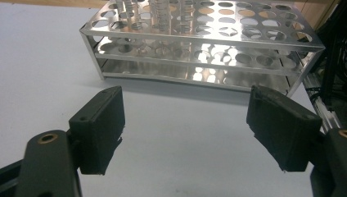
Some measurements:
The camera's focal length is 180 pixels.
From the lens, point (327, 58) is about 107.7 cm away.
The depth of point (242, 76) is 20.7 cm.
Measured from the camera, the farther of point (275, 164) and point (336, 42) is point (336, 42).
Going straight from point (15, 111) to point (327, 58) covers 144.2 cm.
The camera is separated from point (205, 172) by 16.0 cm.
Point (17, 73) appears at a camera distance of 25.6 cm.
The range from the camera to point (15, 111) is 21.1 cm.
